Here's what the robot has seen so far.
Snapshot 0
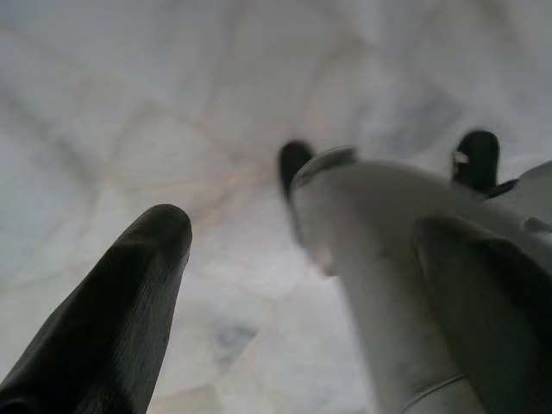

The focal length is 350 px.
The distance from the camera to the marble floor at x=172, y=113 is 571mm.
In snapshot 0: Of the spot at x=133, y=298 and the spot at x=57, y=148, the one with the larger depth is the spot at x=57, y=148.
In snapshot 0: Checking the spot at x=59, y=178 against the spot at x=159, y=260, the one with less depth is the spot at x=159, y=260.
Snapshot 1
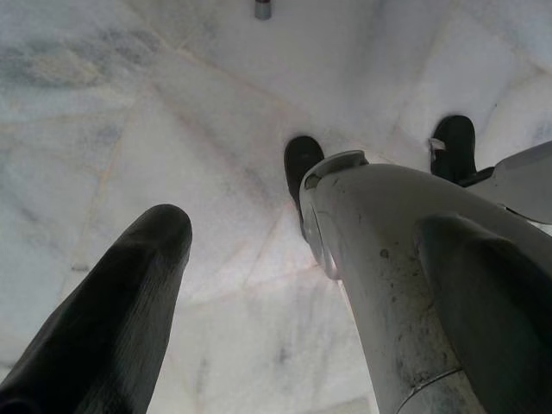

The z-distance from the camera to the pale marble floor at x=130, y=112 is 566mm.
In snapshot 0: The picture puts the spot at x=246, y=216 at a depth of 604mm.
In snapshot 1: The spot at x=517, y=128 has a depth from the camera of 587mm.
